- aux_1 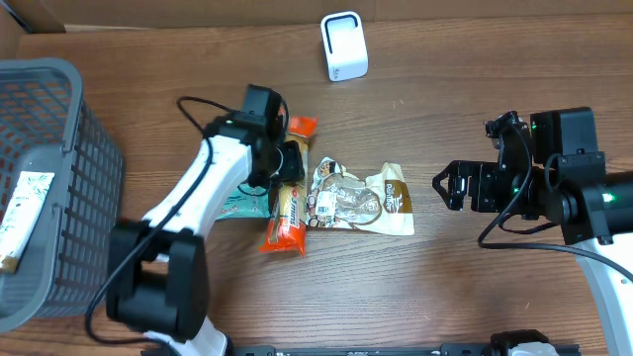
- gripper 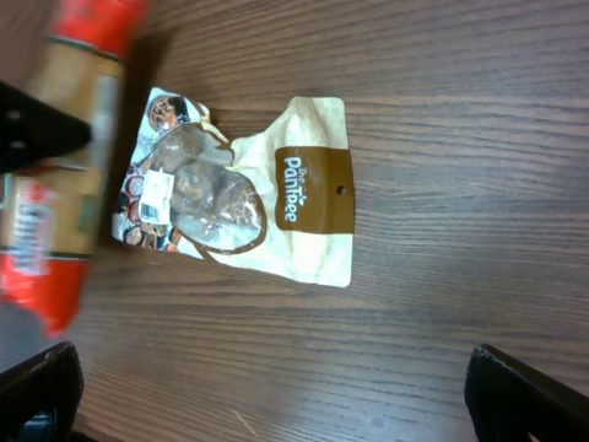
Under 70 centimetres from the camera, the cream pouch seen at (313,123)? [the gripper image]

yes

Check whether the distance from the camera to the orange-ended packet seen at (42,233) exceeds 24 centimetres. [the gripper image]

yes

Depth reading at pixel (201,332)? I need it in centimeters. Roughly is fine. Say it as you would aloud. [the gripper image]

thirty-eight centimetres

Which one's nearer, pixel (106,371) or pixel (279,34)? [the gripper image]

pixel (279,34)

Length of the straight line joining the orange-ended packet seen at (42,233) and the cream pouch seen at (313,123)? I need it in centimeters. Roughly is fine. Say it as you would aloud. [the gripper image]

twenty-five centimetres

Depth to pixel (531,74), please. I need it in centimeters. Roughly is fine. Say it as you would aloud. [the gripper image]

twenty-nine centimetres

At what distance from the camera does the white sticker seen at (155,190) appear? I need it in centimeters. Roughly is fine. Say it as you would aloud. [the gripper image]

thirty-five centimetres

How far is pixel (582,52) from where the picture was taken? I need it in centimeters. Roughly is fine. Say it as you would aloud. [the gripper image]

twenty-eight centimetres

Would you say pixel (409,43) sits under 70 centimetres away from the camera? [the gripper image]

yes

